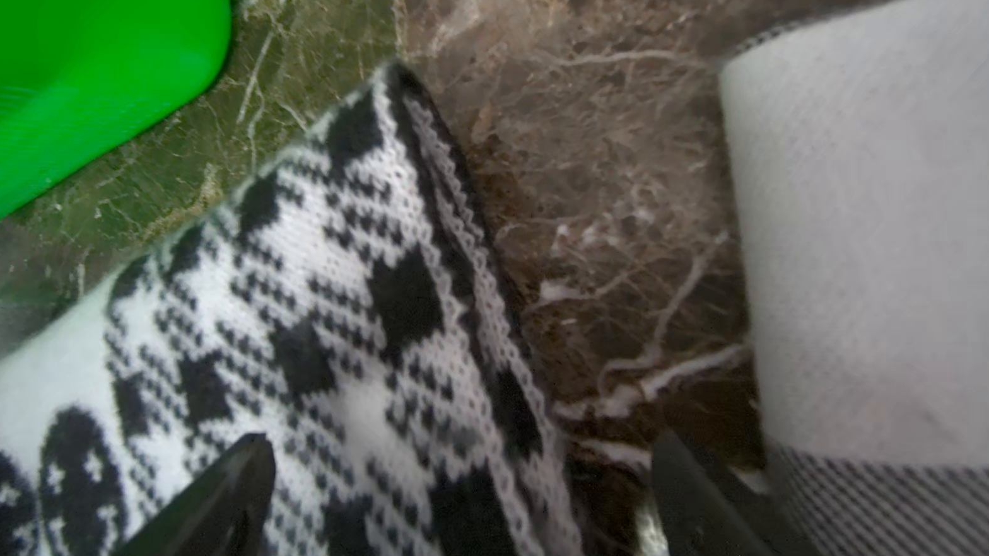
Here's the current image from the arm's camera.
left/right shift for the pale woven cloth at [906, 229] ... 79 millimeters right
